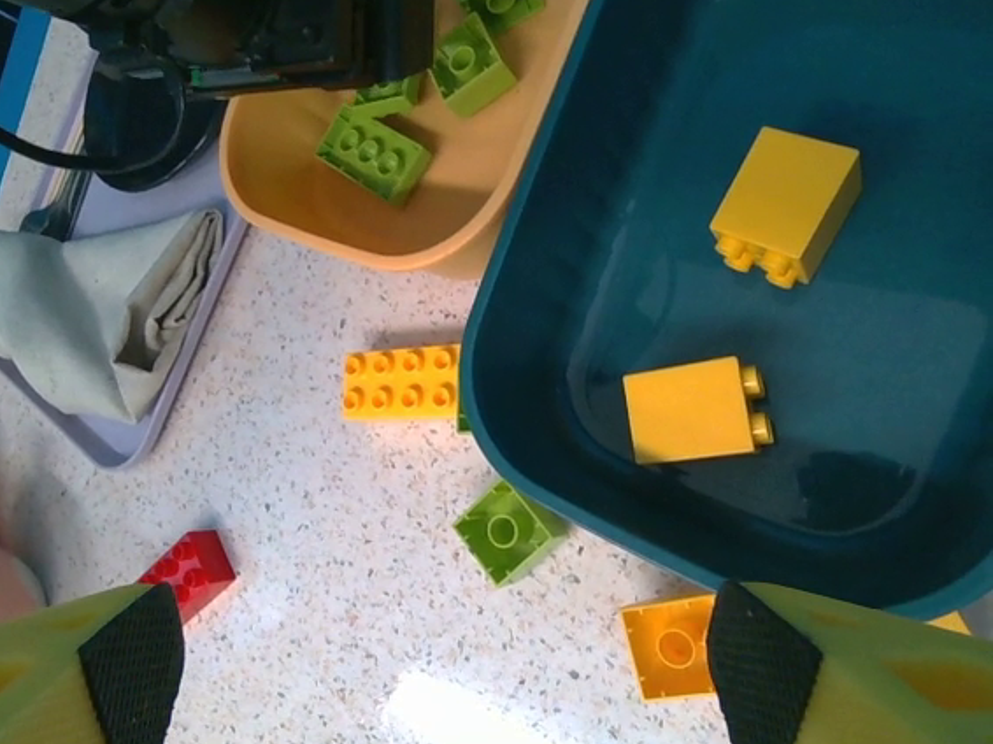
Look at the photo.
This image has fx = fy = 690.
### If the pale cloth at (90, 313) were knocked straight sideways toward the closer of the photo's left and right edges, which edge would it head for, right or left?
left

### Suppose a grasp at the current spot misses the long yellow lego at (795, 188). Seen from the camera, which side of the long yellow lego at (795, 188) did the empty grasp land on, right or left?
left

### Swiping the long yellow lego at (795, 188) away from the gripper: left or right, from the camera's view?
right

